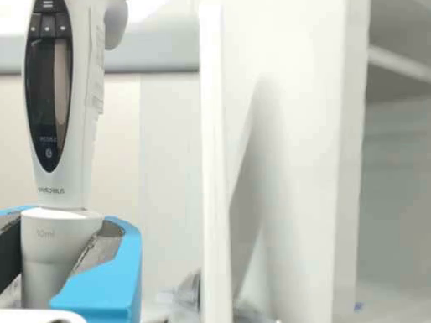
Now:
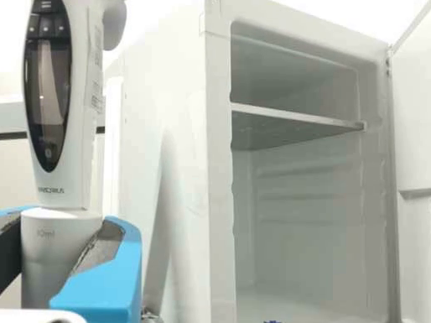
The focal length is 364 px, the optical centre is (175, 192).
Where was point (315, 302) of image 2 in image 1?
[379, 282]
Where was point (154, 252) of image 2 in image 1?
[233, 225]
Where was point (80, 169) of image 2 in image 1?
moved
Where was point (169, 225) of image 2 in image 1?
[263, 193]
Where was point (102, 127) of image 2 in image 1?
[196, 67]
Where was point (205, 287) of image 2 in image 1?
[324, 269]
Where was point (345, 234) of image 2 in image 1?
[425, 210]
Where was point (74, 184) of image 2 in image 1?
moved
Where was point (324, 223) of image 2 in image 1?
[397, 197]
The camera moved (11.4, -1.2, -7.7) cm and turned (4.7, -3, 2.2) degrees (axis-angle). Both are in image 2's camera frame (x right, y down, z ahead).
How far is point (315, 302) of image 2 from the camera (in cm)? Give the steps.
Match in image 1: (379, 282)
Lens distortion: small
With the camera's turn undone = (379, 282) rotated by (-4.7, 3, -2.2) degrees = (414, 309)
Disparity in x = 414 − 315 = 99 px
Pixels from centre = 414 − 175 = 239 px
Depth = (focal length × move right − pixels from centre × move ahead) / disparity = (364 × 11.4 − 239 × (-7.7)) / 99 = (4149.6 − (-1840.3)) / 99 = 5989.9 / 99 = 60.5 cm
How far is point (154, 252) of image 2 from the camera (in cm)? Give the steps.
Match in image 1: (233, 225)
Lens distortion: small
With the camera's turn undone = (233, 225) rotated by (-4.7, 3, -2.2) degrees = (255, 253)
Disparity in x = 255 − 154 = 101 px
Pixels from centre = 255 − 175 = 80 px
Depth = (focal length × move right − pixels from centre × move ahead) / disparity = (364 × 11.4 − 80 × (-7.7)) / 101 = (4149.6 − (-616)) / 101 = 4765.6 / 101 = 47.2 cm
